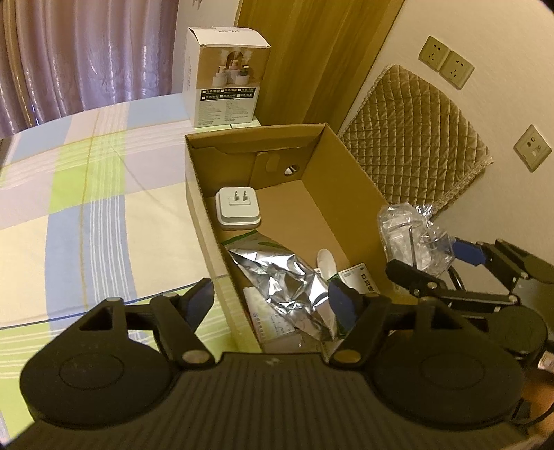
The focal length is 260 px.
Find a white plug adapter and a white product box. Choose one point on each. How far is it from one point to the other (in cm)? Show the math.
White plug adapter: at (237, 208), depth ≈ 37.0 cm
White product box: at (225, 61), depth ≈ 38.9 cm
Difference across the image ≈ 26.4 cm
Depth difference = 38.9 - 37.0 = 1.9 cm
Straight-line distance = sqrt(difference across the image^2 + depth difference^2) = sqrt(26.4^2 + 1.9^2) = 26.5 cm
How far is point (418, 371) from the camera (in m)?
0.048
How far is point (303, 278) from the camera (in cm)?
27.5
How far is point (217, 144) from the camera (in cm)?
31.6
